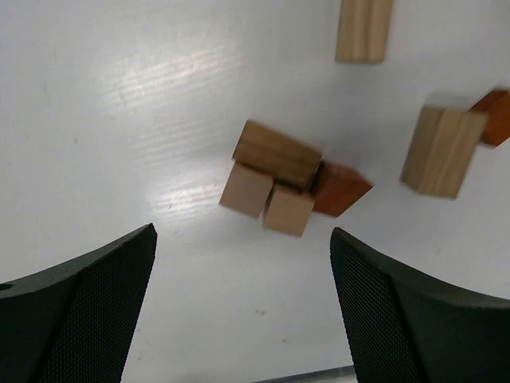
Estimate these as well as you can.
For the tan wooden block at (249,187), the width is 31 millimetres.
The distance between the lens and the reddish-brown block at (339,187) is 211 millimetres.
The z-distance from the camera to the tan wooden block at (249,187) is 220 millimetres.
